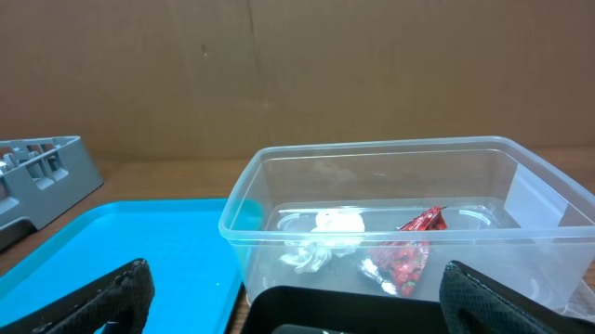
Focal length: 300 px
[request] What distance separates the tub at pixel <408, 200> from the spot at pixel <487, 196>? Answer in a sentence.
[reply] The distance separating the tub at pixel <408, 200> and the spot at pixel <487, 196> is roughly 3.9 inches.
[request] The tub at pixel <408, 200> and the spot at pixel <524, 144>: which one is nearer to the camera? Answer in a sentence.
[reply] Of the two, the tub at pixel <408, 200> and the spot at pixel <524, 144>, the one nearest the camera is the tub at pixel <408, 200>.
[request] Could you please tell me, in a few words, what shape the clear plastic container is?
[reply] Rectangular with rounded corners
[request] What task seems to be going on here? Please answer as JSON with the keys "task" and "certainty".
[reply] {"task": "picking up or placing items in a clear plastic container", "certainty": "low"}
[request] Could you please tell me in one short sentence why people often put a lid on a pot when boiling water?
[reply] A lid keeps the heat in, so the water boils faster.
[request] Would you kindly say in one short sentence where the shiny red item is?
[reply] The shiny red item is inside the clear plastic container.
